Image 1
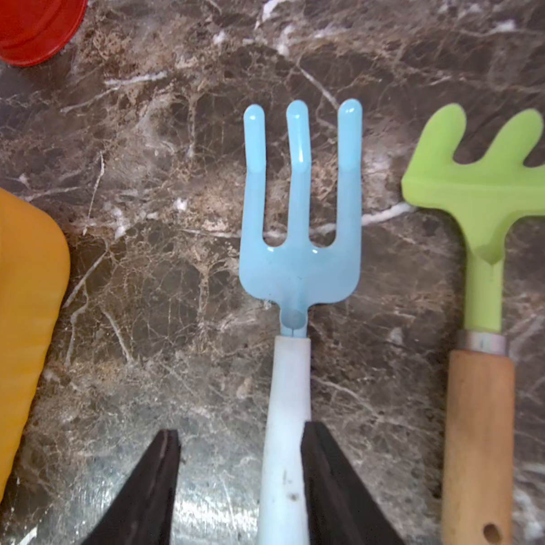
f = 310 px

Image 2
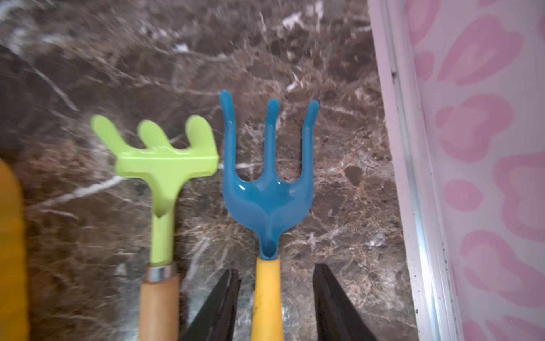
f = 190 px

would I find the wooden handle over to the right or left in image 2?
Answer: Left
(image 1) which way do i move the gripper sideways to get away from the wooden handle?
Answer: Left
